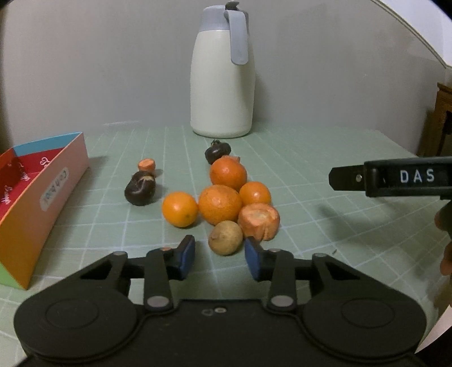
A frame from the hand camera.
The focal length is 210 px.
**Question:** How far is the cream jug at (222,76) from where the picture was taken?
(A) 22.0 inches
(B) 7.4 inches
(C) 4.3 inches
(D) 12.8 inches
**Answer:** D

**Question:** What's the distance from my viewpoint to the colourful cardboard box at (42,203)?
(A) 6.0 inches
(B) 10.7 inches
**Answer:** A

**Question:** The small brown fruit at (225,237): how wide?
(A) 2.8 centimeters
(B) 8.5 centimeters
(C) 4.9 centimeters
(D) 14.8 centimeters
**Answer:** A

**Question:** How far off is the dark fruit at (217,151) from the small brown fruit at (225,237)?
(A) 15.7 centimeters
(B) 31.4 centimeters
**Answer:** A

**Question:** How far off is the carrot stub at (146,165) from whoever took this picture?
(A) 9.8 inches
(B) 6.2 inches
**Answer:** A

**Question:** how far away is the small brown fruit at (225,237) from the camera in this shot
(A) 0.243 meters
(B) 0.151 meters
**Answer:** B

